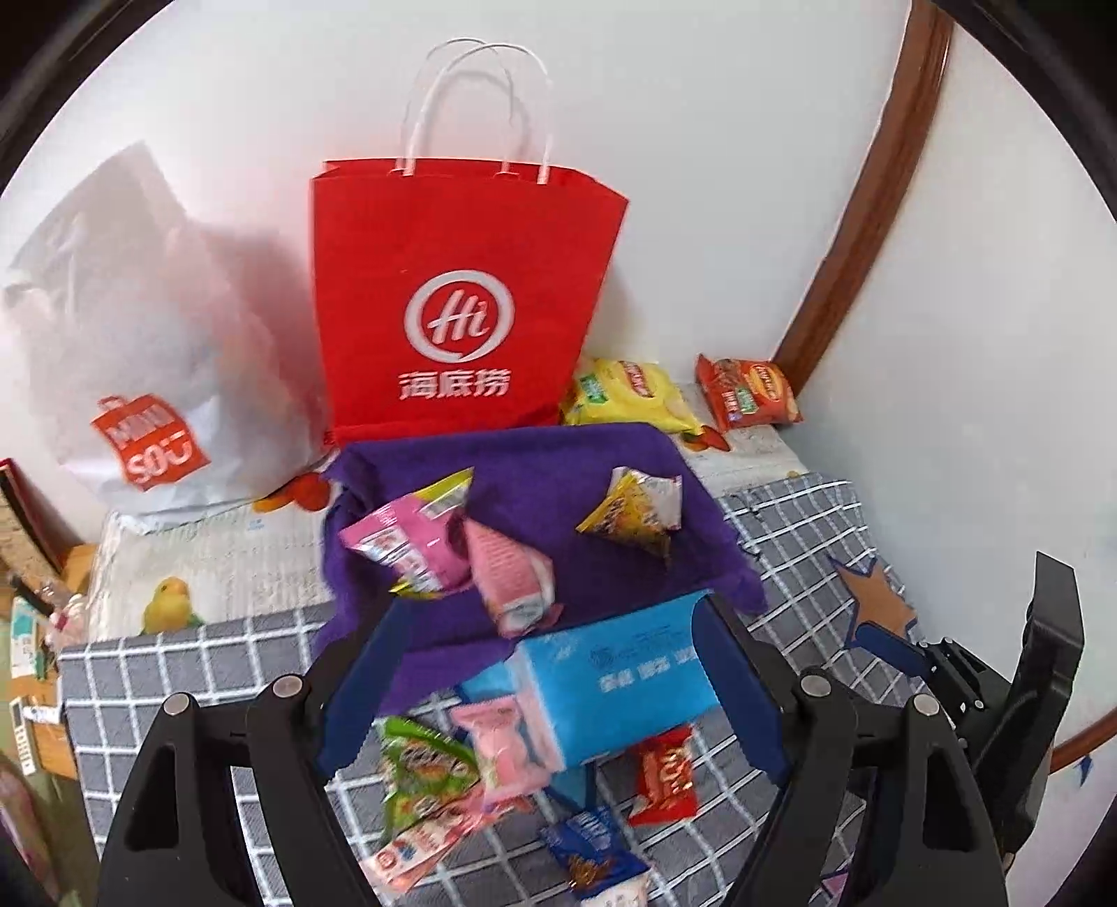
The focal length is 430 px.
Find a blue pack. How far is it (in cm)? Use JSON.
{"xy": [590, 851], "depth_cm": 19.3}
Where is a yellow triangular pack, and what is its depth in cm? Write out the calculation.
Location: (632, 513)
Endpoints: (621, 543), (640, 486)
Size in pixels = sqrt((640 - 621)^2 + (543 - 486)^2) = 60 px
True size ≈ 5.4 cm
Depth = focal length * true size / size in pixels = 430 * 5.4 / 60 = 38.7 cm
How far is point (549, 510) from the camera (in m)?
0.397
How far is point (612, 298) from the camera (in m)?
0.474
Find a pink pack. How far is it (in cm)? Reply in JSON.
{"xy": [500, 751], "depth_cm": 22.0}
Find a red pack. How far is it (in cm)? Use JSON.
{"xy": [664, 771], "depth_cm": 23.6}
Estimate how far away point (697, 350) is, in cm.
58.9
